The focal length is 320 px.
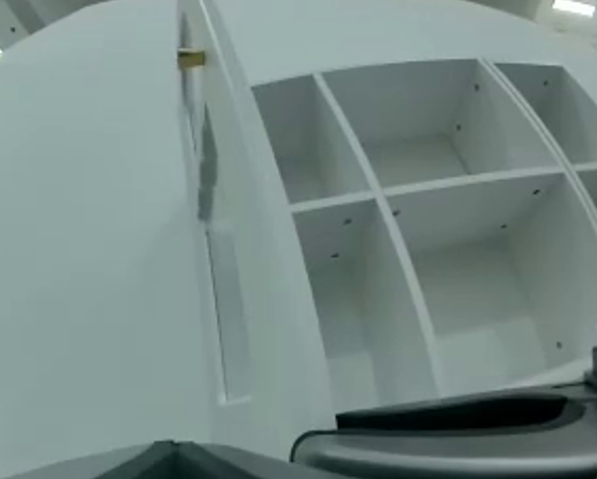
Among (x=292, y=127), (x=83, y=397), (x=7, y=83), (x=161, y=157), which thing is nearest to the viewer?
(x=83, y=397)

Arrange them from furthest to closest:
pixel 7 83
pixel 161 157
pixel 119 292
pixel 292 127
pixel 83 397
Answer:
pixel 7 83
pixel 161 157
pixel 292 127
pixel 119 292
pixel 83 397

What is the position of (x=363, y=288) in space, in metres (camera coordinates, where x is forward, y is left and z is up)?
(0.642, -0.128, -0.091)

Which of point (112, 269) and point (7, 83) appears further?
point (7, 83)

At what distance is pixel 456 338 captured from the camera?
2.128ft

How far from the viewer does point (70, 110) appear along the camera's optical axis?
3.311ft

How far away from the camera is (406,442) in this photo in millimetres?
82

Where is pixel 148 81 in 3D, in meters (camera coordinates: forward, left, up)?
(1.058, 0.508, 0.613)

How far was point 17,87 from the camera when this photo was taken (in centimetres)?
117.0

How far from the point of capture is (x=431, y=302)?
26.83 inches

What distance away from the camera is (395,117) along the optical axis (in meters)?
0.824

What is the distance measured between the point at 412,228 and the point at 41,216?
98.5cm

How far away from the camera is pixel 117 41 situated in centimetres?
126.4

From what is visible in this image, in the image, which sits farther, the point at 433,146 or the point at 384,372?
the point at 433,146

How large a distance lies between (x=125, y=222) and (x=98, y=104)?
24.27 inches

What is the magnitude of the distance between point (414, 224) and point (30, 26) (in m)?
3.659

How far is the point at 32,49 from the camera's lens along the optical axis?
138.9cm

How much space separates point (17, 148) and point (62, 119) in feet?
0.734

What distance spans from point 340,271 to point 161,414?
477 millimetres

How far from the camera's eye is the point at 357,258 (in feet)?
2.103

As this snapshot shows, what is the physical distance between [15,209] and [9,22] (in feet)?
10.157

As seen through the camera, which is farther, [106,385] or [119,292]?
[119,292]

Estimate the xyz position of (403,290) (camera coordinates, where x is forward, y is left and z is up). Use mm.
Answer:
(465, -148, -67)
